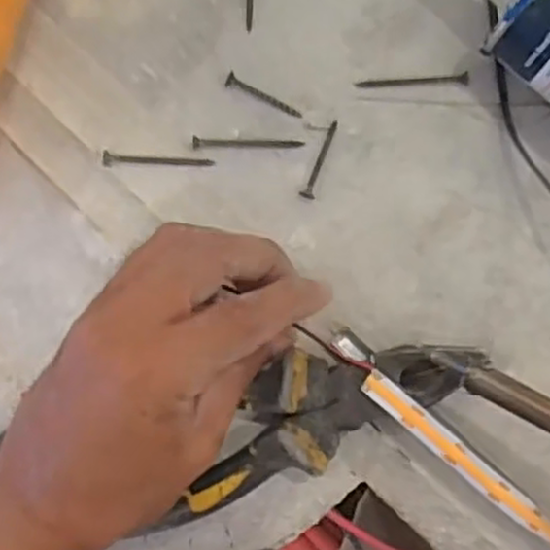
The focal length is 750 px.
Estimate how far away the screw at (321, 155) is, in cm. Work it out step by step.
Opposite edges: (337, 122), (304, 198)
Actual span ≈ 3.6 cm
Apparent span = √((337 − 304)² + (198 − 122)²) = 83 px
Distance from the camera = focal length × actual span ÷ apparent span = 750 × 3.6 ÷ 83 = 32.5 cm
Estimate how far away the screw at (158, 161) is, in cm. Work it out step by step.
Opposite edges: (101, 160), (213, 161)
Actual span ≈ 4.9 cm
Apparent span = √((213 − 101)² + (161 − 160)²) = 112 px
Distance from the camera = focal length × actual span ÷ apparent span = 750 × 4.9 ÷ 112 = 32.8 cm
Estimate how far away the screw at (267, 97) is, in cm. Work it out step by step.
Opposite edges: (227, 75), (300, 118)
Actual span ≈ 3.7 cm
Apparent span = √((300 − 227)² + (118 − 75)²) = 85 px
Distance from the camera = focal length × actual span ÷ apparent span = 750 × 3.7 ÷ 85 = 32.6 cm
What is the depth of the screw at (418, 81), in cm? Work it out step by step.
Opposite edges: (356, 87), (469, 78)
Actual span ≈ 4.9 cm
Apparent span = √((469 − 356)² + (87 − 78)²) = 113 px
Distance from the camera = focal length × actual span ÷ apparent span = 750 × 4.9 ÷ 113 = 32.5 cm
